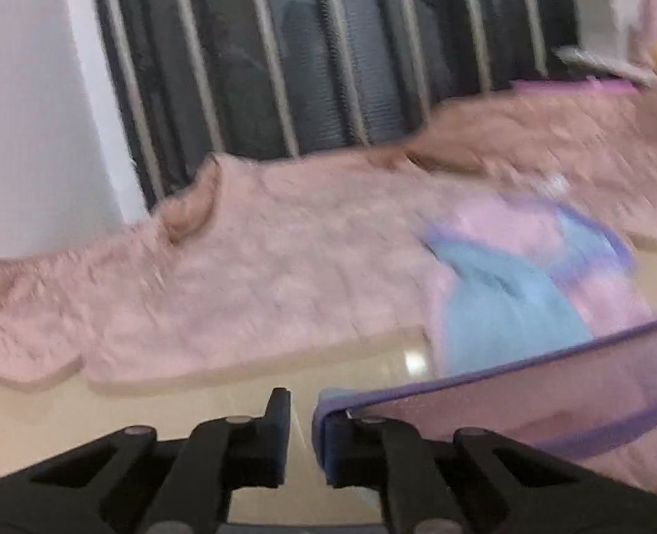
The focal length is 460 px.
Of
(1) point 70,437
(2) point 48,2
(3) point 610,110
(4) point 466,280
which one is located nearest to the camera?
(1) point 70,437

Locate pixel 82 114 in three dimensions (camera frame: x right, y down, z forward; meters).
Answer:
(-0.490, -0.313, 0.804)

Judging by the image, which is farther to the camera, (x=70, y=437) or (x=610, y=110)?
(x=610, y=110)

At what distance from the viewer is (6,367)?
391 millimetres

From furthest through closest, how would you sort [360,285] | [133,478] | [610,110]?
[610,110] > [360,285] > [133,478]

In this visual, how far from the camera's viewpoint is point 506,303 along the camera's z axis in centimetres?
30.2

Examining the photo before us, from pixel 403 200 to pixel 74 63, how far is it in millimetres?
717

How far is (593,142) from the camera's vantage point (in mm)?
582

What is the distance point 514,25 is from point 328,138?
0.458 meters

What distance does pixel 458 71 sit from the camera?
2.927 feet

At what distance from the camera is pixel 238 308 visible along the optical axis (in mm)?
414

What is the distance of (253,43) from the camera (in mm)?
781

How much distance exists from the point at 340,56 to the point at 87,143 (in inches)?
20.60

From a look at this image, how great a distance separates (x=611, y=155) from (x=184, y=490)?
2.180 ft

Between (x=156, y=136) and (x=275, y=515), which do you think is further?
(x=156, y=136)

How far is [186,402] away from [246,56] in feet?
2.252

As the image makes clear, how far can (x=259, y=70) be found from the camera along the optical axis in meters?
0.800

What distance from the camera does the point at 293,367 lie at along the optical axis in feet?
1.069

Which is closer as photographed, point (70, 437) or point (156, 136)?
point (70, 437)

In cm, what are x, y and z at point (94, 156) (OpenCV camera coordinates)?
(-47.7, -23.1, 84.8)

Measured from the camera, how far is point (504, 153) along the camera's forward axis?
2.239ft

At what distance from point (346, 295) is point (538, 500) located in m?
0.340

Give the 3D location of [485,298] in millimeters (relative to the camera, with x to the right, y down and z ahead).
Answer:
(111, 22, 313)
